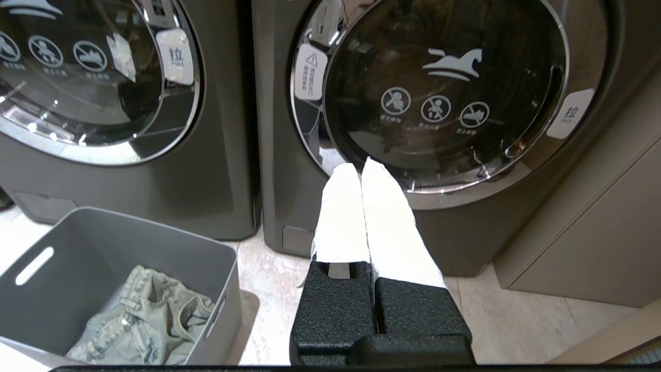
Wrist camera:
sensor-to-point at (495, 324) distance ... 921mm
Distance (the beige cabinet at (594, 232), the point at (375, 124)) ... 623mm
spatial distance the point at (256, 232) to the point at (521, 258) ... 775mm
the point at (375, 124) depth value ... 653mm
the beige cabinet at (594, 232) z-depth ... 800mm
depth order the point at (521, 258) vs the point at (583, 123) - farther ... The point at (521, 258)
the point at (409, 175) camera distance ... 728mm
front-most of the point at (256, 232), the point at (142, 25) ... The point at (142, 25)
